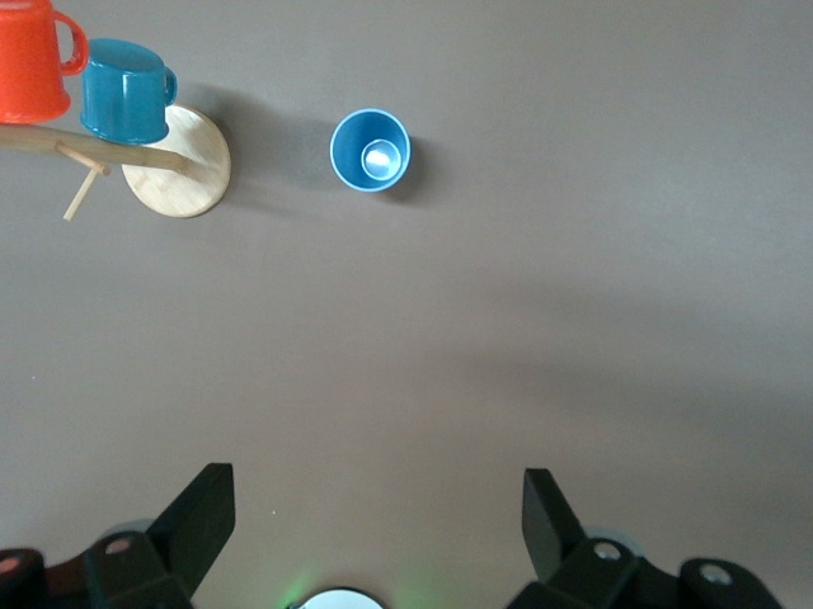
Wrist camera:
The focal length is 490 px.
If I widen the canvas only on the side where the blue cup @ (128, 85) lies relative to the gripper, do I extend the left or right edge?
left
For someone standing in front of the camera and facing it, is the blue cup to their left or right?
right
